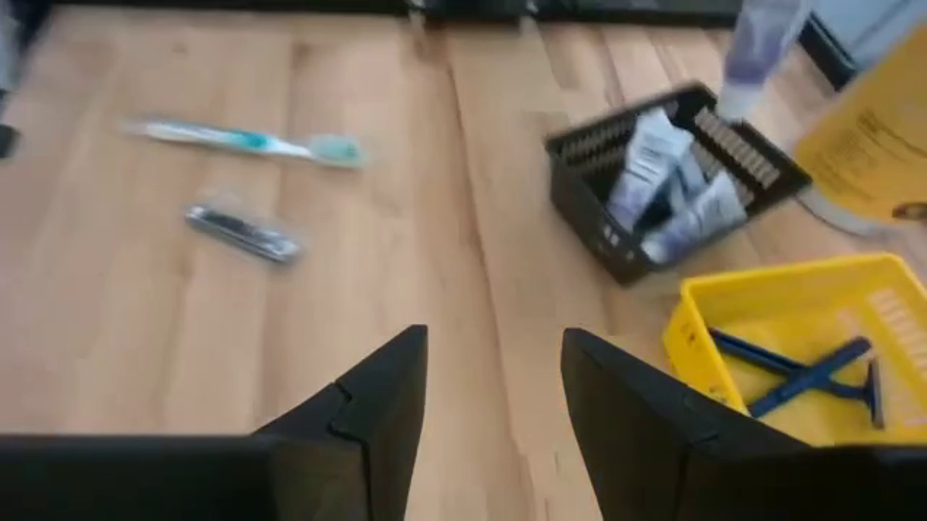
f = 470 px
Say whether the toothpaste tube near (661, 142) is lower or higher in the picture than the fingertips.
higher
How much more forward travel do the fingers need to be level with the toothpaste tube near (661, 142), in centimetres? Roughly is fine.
24 centimetres
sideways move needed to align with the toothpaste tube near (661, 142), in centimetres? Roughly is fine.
right: 13 centimetres
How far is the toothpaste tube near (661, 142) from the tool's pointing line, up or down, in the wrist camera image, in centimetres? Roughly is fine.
up: 2 centimetres
